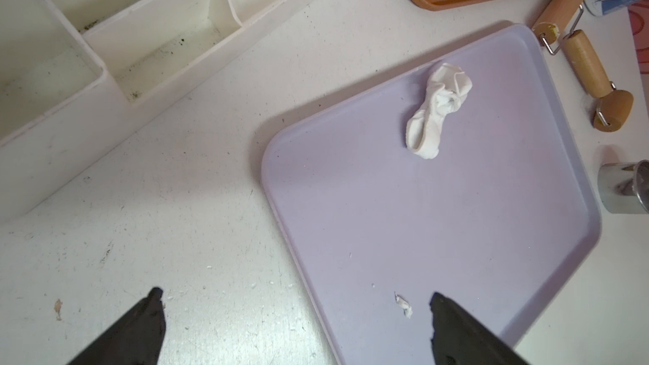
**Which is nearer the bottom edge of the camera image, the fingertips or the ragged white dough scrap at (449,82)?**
the fingertips

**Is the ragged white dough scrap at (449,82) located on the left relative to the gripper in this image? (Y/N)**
N

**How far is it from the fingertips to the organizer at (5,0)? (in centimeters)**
17 cm

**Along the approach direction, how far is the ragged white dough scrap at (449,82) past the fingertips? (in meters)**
0.21 m

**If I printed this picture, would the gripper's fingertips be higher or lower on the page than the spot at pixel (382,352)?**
higher

